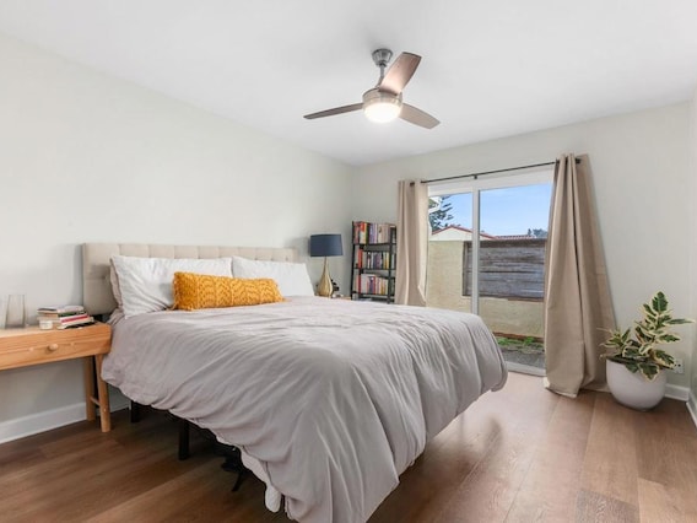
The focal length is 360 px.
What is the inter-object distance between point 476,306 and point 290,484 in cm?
322

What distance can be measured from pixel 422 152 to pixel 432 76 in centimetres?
181

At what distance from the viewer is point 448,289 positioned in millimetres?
4273

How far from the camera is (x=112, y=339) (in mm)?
2274

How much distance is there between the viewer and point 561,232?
3.25m

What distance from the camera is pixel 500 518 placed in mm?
1516

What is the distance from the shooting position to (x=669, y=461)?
6.42ft

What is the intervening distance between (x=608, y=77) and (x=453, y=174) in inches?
68.0

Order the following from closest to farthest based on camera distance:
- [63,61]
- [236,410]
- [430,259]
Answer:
[236,410] → [63,61] → [430,259]

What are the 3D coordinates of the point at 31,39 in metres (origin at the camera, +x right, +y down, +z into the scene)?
(-1.96, -1.37, 2.22)

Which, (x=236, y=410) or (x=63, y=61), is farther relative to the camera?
(x=63, y=61)

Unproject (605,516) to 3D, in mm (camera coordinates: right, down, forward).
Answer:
(1104, 1093, 1530)

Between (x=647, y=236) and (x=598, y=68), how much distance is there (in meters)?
1.50

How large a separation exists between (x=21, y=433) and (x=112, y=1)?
256 cm

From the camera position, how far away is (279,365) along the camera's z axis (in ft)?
4.41

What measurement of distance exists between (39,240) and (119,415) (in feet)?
4.28

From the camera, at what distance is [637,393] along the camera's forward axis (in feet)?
8.60

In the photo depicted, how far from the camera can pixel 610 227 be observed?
3164 millimetres

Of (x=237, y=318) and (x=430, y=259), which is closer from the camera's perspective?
(x=237, y=318)

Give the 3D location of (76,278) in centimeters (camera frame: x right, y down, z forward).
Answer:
(-187, 11, 248)

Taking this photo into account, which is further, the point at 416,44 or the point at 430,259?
the point at 430,259

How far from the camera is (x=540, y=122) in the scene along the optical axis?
3.32 meters

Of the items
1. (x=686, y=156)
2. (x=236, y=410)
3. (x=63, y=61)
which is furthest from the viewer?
(x=686, y=156)
